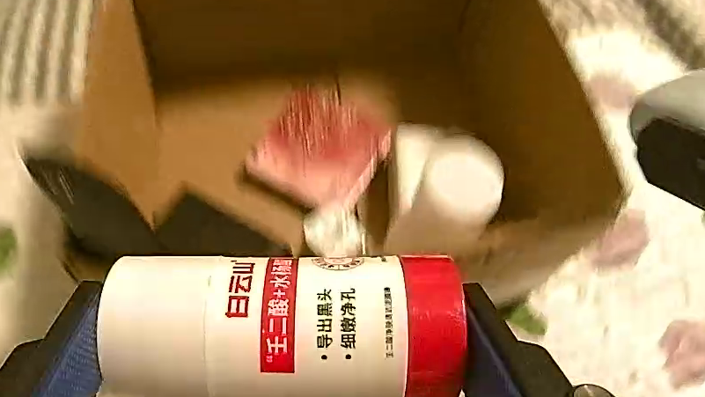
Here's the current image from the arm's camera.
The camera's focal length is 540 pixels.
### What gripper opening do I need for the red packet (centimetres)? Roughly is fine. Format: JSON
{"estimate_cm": 7}

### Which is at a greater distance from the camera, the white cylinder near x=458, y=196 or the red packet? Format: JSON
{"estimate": "red packet"}

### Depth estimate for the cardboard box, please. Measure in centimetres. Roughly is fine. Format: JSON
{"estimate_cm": 34}

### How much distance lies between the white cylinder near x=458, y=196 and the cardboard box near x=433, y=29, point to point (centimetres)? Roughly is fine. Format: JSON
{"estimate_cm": 18}

